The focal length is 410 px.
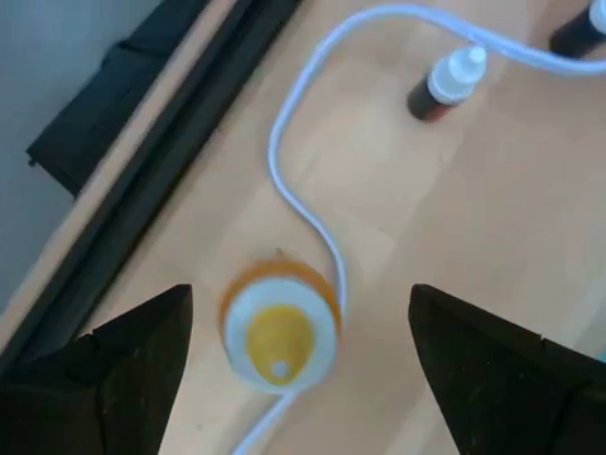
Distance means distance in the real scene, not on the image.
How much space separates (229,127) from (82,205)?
7.4 centimetres

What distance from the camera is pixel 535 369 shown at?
0.215 ft

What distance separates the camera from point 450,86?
0.165m

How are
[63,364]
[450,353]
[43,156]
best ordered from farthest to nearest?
[43,156], [450,353], [63,364]

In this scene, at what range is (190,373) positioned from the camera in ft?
0.599

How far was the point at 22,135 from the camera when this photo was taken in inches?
36.84

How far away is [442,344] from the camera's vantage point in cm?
9.1

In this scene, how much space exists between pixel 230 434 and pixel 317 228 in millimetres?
102

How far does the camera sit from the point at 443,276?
0.193 m

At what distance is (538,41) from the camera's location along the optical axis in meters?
0.201

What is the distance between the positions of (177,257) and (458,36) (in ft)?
0.549

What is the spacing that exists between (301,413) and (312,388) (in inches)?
0.50

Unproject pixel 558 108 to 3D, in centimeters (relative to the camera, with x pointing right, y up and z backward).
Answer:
(11.8, 5.5, -20.0)

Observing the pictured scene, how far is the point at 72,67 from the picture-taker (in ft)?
3.124

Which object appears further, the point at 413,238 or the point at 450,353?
the point at 413,238

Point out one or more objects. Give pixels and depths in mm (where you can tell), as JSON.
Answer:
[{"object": "wooden tabletop", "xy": [516, 201], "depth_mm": 197}, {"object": "thin white cable", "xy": [304, 216]}, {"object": "small orange-capped food coloring bottle", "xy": [279, 325], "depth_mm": 88}]

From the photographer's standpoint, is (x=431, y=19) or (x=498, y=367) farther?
(x=431, y=19)

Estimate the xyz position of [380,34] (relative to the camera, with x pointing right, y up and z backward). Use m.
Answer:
(0.036, 0.091, -0.196)
